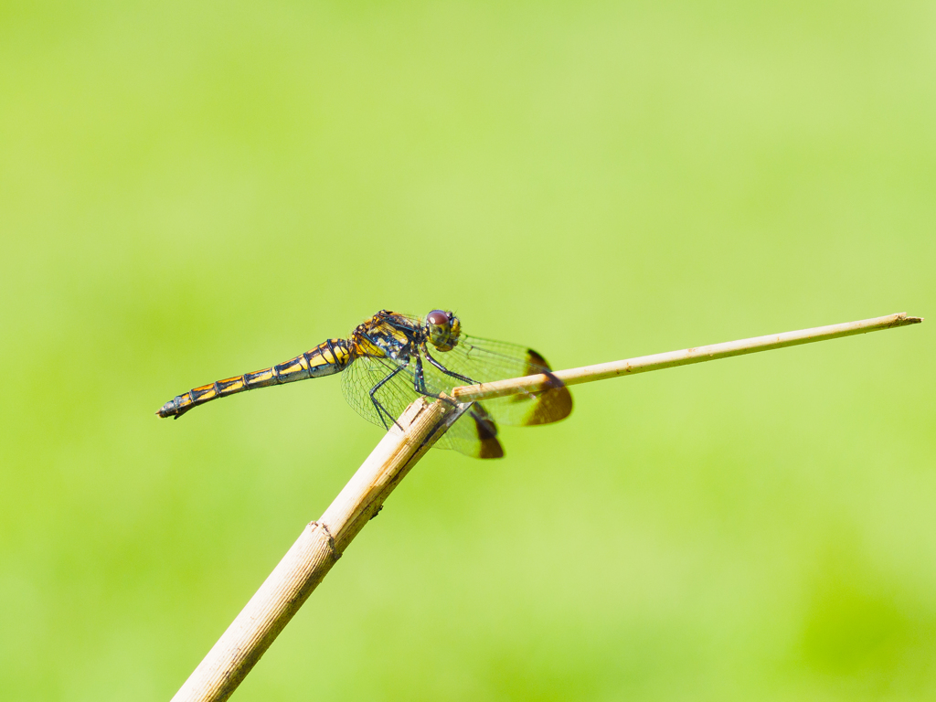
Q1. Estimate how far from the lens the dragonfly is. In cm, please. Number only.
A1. 12.0

